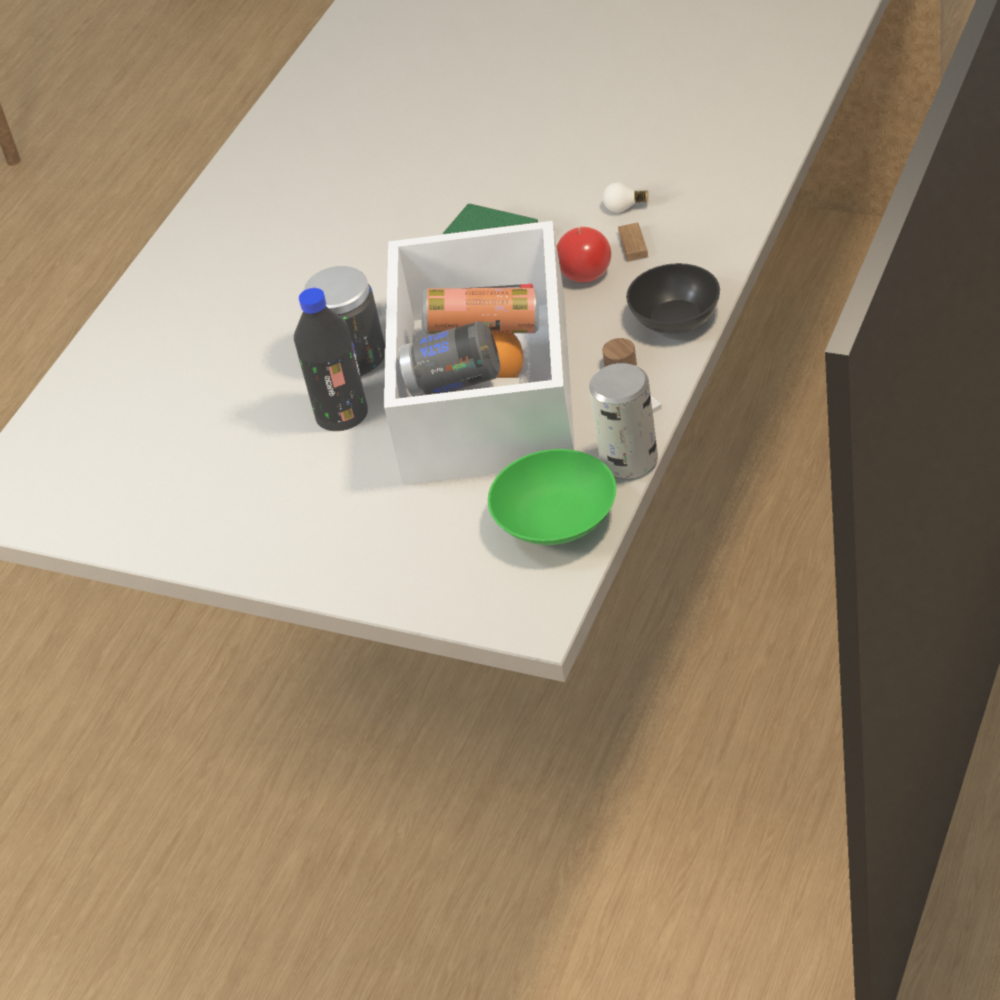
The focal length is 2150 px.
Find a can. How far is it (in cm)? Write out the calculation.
Location: (624, 420)
Edge pixels: (616, 364), (632, 477)
Size in the image = √((632 - 616)² + (477 - 364)²) = 114 px
True size ≈ 13.2 cm
Distance from the camera = focal length × true size / size in the image = 2150 × 13.2 / 114 = 248.9 cm
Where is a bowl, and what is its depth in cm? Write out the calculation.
Location: (552, 496)
Edge pixels: (488, 497), (615, 497)
Size in the image = 615 - 488 = 127 px
True size ≈ 14.1 cm
Distance from the camera = focal length × true size / size in the image = 2150 × 14.1 / 127 = 238.7 cm
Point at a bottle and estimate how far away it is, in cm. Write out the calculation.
Location: (329, 364)
Edge pixels: (301, 365), (354, 352)
Size in the image = √((354 - 301)² + (365 - 352)²) = 55 px
True size ≈ 6.4 cm
Distance from the camera = focal length × true size / size in the image = 2150 × 6.4 / 55 = 250.2 cm
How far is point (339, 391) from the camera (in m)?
2.510
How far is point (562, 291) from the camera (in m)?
2.634
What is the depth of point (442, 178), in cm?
288.4
